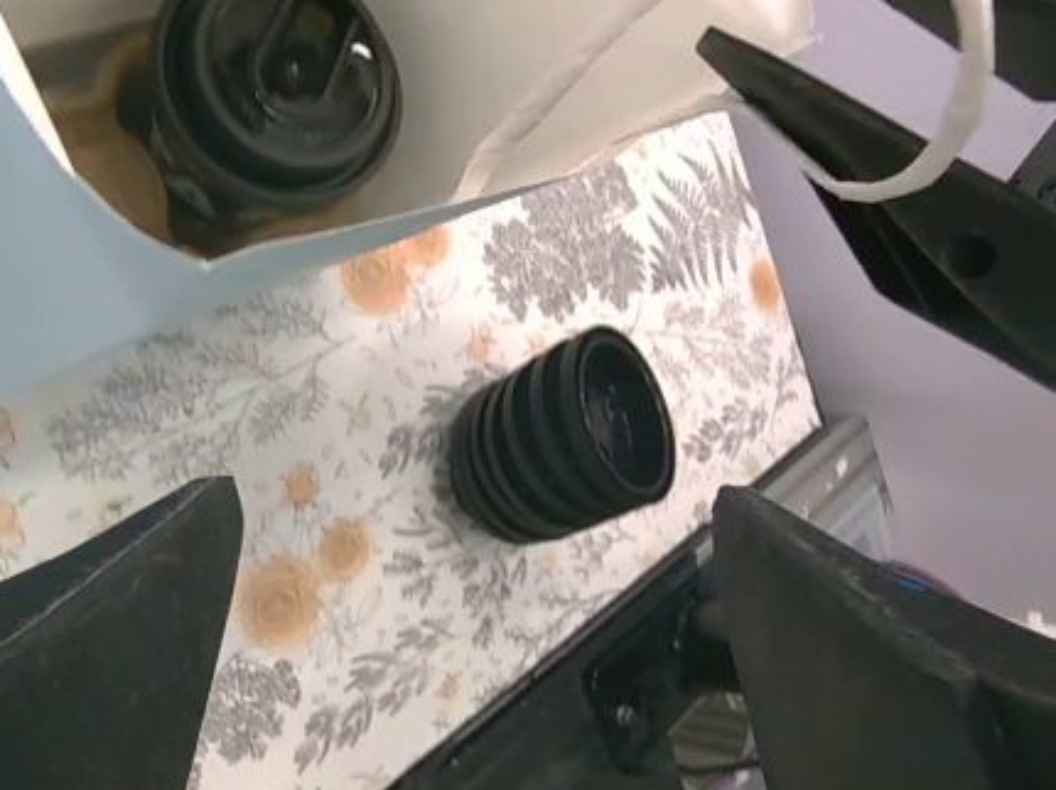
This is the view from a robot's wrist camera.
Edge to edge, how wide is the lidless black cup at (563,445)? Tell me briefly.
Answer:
The real width of the lidless black cup at (563,445) is roughly 11.4 cm.
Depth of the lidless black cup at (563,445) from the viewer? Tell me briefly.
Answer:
Looking through the camera, the lidless black cup at (563,445) is about 43.8 cm away.
